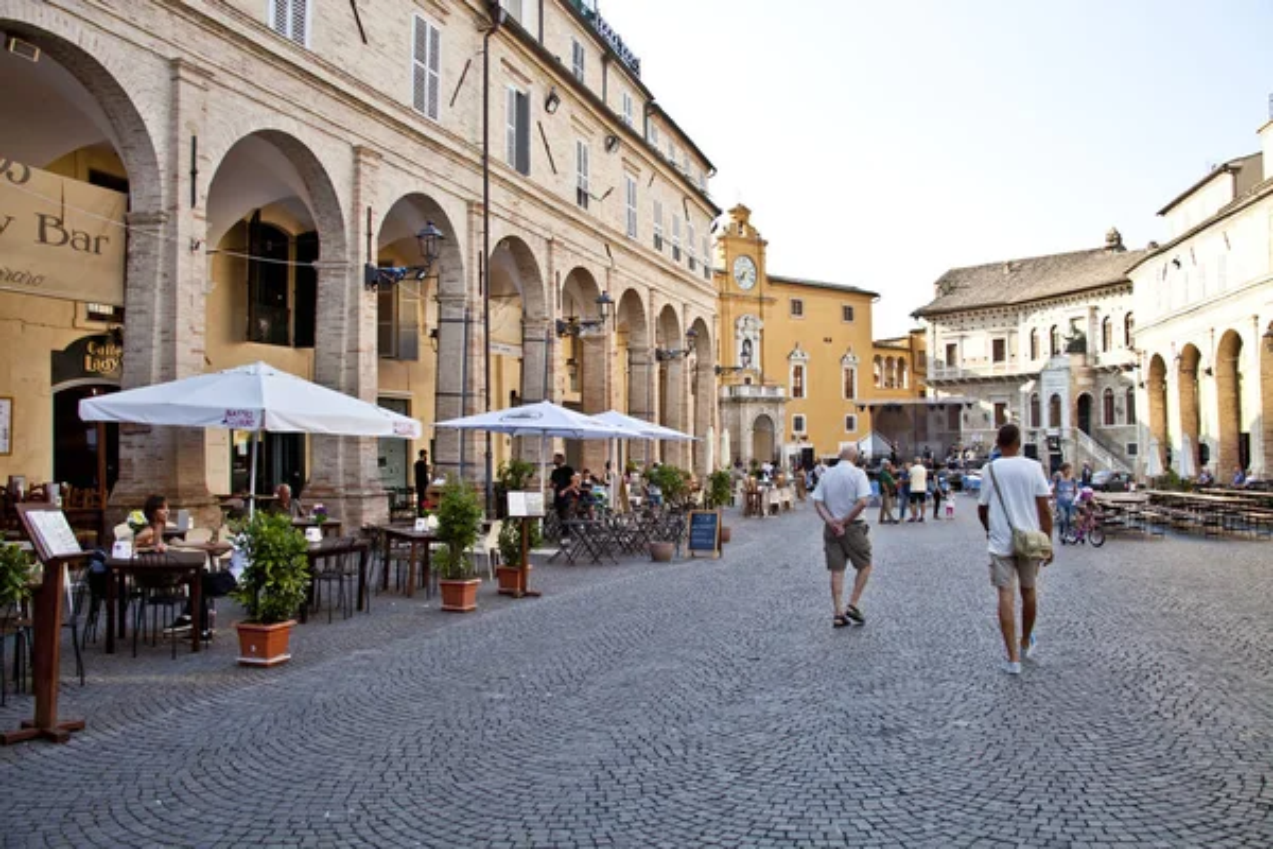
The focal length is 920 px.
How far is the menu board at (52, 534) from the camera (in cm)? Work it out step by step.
Opposite edges: (38, 508), (64, 558)
True span ~ 33.8 cm
Apparent span = sqrt((64 - 38)**2 + (558 - 508)**2) = 56 px
Depth = focal length * true span / apparent span = 920 * 33.8 / 56 = 555.3 cm
